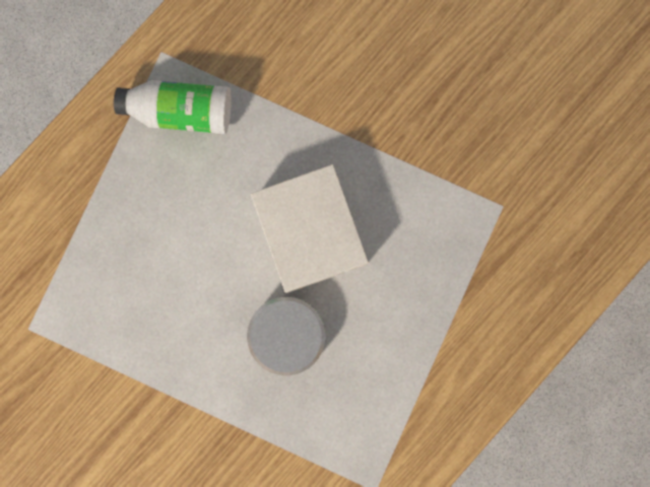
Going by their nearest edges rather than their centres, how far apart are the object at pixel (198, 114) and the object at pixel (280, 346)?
about 19.1 cm

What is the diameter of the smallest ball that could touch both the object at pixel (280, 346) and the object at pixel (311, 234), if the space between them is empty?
about 0.5 cm

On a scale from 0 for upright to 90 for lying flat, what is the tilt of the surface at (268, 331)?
about 90 degrees

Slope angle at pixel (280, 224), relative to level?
about 0 degrees

